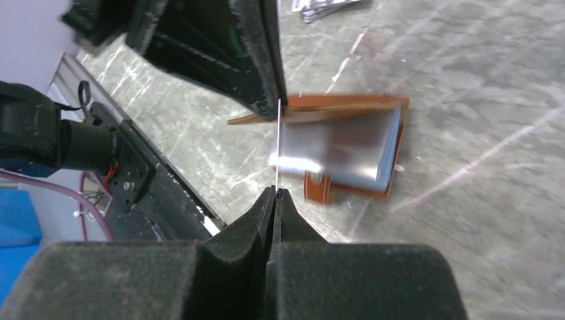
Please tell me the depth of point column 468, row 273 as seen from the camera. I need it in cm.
17.9 cm.
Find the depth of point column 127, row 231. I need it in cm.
36.0 cm.
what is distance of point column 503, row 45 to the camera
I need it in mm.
187 mm.
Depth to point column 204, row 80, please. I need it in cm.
15.8 cm.
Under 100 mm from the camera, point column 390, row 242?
No.
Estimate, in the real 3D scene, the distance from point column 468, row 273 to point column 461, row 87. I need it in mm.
121 mm.
